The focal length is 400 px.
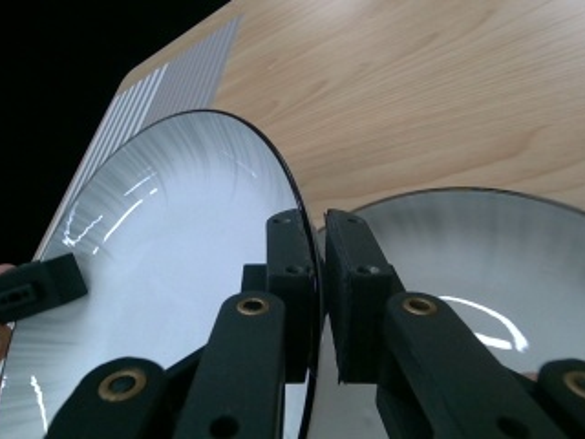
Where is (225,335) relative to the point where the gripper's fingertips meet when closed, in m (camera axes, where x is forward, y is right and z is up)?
(-0.051, -0.016, -0.012)

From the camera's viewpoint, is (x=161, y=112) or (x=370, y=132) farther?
(x=161, y=112)

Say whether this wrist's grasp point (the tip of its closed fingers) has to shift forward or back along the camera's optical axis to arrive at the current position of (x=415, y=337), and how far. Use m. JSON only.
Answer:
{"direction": "back", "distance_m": 0.051}

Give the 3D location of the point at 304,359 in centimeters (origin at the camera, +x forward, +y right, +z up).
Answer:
(7.7, 0.2, -2.7)

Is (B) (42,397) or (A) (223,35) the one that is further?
(A) (223,35)

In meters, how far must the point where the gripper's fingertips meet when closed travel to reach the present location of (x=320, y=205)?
0.14

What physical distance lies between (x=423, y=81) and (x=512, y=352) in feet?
0.55

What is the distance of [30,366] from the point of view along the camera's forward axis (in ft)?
0.61

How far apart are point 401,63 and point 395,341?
24.1 centimetres

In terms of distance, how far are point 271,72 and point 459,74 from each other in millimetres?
188

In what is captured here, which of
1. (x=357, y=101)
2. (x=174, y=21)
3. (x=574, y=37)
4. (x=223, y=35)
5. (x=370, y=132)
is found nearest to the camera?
(x=574, y=37)

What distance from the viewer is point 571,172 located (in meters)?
0.17

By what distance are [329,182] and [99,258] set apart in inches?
5.53

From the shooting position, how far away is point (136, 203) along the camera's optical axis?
0.636 ft

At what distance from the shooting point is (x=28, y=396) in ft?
0.59

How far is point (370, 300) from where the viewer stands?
0.07 m

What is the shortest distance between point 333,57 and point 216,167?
0.626 ft

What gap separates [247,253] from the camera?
161 mm

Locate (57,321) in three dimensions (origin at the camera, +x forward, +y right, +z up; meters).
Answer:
(0.194, -0.117, -0.051)

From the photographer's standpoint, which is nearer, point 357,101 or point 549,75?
point 549,75

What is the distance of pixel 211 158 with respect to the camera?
0.17 m

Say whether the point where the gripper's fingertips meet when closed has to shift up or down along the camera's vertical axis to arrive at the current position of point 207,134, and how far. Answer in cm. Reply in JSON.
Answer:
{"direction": "up", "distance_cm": 4.3}

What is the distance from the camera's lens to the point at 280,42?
385 millimetres

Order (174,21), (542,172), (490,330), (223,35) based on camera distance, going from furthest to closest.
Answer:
(174,21), (223,35), (542,172), (490,330)

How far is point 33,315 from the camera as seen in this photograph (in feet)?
0.62

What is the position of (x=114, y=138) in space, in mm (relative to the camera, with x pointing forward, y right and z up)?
(566, -258, 118)

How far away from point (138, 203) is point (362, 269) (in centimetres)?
14.9
